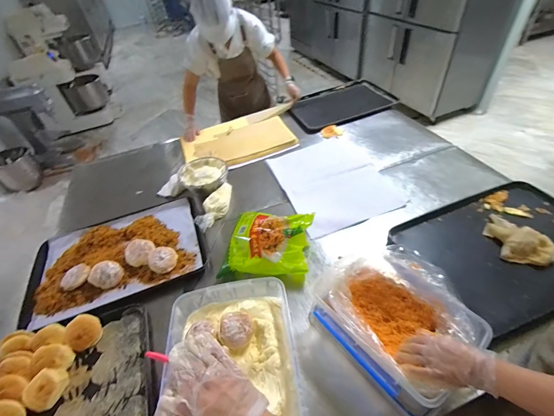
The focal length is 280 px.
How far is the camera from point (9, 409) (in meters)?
0.646

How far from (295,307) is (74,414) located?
60.2 centimetres

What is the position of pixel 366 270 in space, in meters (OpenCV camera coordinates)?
(0.255, 0.178, 0.805)

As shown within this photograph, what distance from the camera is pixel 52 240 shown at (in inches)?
41.65

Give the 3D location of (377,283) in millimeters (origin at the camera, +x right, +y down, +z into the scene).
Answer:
(284, 213, 795)

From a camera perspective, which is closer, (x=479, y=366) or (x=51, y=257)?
(x=479, y=366)

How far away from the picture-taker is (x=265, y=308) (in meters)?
0.745

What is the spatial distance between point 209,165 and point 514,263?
1.162 meters

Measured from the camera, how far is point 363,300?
0.788 meters

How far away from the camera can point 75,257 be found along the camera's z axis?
984 mm

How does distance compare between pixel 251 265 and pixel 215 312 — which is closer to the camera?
pixel 215 312

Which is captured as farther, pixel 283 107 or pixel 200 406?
pixel 283 107

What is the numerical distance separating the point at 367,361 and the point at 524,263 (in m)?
0.591

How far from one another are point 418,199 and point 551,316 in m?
0.503

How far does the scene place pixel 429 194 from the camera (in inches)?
42.83

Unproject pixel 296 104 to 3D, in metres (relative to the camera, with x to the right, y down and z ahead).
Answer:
(0.120, -0.629, 1.710)

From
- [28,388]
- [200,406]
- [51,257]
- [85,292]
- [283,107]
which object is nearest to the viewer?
[200,406]

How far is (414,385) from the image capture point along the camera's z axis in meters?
0.574

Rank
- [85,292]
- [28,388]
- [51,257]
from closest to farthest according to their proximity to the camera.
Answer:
[28,388]
[85,292]
[51,257]

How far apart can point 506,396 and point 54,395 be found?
3.219 feet

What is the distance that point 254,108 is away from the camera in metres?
1.759

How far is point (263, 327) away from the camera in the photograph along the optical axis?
709mm

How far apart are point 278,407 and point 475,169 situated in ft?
3.690
